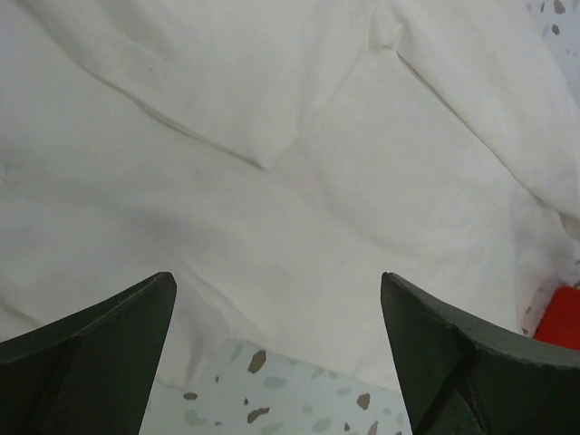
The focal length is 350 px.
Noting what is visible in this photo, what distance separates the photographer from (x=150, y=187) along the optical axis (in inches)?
8.38

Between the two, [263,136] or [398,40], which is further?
[398,40]

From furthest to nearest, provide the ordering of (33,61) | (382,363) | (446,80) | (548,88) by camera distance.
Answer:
(548,88), (382,363), (446,80), (33,61)

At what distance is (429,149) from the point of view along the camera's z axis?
304mm

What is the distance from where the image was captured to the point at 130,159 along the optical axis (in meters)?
0.205

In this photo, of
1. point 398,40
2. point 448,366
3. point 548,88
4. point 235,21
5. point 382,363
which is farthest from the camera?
point 548,88

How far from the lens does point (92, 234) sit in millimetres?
204

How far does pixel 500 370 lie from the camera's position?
0.209 feet

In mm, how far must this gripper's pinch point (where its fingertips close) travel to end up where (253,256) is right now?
106

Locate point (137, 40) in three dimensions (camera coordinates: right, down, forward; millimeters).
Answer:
(-88, -100, 194)

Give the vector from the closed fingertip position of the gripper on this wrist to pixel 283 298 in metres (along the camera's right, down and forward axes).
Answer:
(-0.002, 0.035, 0.122)

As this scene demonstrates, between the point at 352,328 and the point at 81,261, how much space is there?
0.700 feet

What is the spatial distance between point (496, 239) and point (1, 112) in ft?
1.364

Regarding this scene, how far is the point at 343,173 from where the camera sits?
271mm

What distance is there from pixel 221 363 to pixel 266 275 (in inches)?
2.88

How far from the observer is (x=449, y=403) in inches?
3.31

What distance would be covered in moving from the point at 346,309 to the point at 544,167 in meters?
0.279

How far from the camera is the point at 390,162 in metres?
0.289

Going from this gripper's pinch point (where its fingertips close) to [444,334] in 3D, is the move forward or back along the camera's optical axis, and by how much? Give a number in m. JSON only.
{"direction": "back", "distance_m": 0.062}

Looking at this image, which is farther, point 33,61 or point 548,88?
point 548,88

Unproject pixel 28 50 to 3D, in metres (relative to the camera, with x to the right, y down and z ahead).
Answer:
(-0.134, -0.085, 0.175)

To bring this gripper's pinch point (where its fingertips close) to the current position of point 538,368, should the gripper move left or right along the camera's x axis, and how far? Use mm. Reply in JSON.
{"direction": "right", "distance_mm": 46}

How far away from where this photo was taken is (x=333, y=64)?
24.9 centimetres

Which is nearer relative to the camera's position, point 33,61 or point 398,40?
point 33,61

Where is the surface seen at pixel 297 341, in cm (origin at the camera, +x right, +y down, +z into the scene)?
(0.1, 9.7, 28.4)

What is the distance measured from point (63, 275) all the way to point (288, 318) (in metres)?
0.154

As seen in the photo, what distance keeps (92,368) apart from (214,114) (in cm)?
16.9
